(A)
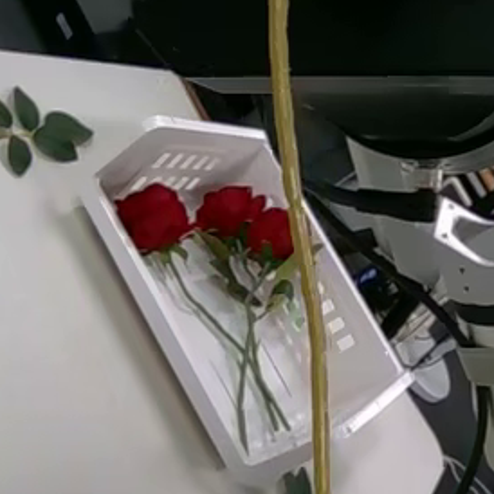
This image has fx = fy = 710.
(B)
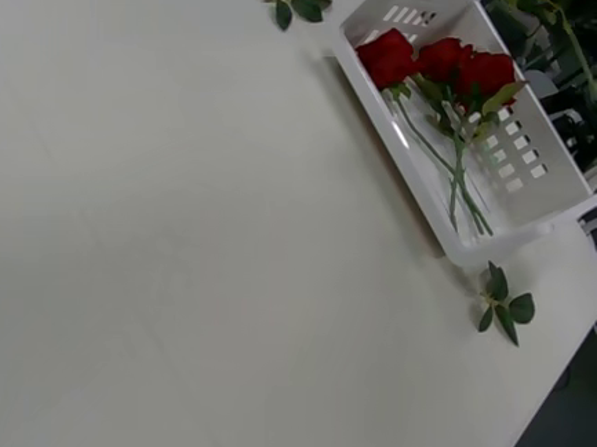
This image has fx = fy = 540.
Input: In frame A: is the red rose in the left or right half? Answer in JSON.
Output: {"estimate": "left"}
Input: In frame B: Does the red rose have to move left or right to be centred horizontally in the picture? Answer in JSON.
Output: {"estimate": "left"}
